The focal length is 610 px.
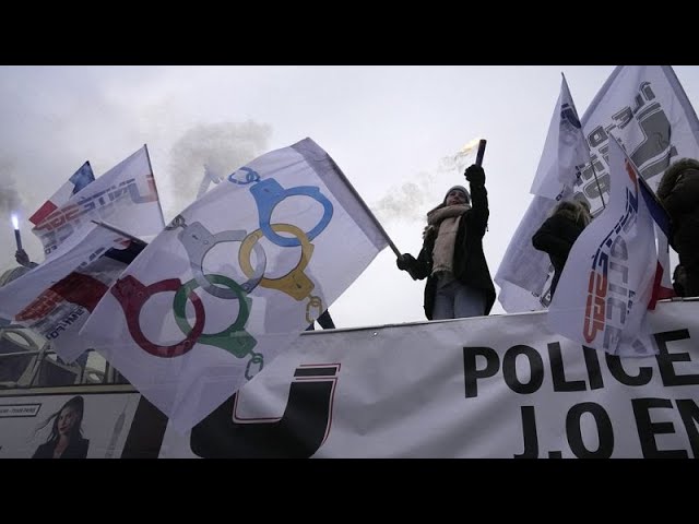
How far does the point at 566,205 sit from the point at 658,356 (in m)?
1.47

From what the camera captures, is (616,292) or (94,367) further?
(94,367)

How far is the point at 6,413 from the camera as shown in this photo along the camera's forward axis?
11.7 feet

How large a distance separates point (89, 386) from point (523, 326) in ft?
7.96

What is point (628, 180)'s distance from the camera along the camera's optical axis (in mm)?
2891

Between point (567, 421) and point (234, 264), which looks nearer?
point (567, 421)

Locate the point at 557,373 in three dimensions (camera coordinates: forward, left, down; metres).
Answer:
(2.87, -0.98, 0.53)

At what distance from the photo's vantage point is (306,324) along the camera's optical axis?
3166 mm

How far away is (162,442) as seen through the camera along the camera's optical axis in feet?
10.4

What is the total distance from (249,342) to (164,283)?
555 millimetres

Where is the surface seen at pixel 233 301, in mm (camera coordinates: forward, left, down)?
(3119, 594, 204)

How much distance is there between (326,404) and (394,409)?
352 mm

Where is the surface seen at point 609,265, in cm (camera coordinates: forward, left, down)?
(274, -117, 2)

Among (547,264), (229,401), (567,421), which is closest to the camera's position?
(567,421)

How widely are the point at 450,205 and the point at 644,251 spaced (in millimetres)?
1797

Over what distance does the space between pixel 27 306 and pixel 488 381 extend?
290 cm

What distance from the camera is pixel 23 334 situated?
4898 millimetres

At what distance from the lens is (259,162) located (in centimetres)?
368

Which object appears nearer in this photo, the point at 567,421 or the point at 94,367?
the point at 567,421

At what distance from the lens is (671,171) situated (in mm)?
3592

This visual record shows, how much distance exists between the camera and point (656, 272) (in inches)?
116

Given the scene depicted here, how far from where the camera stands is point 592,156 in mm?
5871

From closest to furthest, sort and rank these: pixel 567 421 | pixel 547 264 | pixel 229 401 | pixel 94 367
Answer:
pixel 567 421 → pixel 229 401 → pixel 94 367 → pixel 547 264
